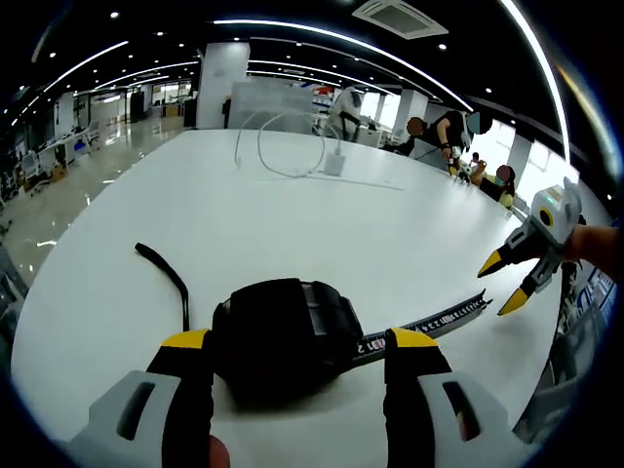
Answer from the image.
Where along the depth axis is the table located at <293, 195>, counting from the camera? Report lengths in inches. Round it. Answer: It's about 15 in away.
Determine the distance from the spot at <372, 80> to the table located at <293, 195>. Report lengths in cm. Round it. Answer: Looks like 690 cm.
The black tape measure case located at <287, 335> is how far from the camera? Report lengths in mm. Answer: It's roughly 81 mm from the lens.
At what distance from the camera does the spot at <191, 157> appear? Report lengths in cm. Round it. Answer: Around 48 cm.
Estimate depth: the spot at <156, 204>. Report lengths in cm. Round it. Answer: Roughly 28 cm from the viewpoint.
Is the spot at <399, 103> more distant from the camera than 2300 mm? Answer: Yes.
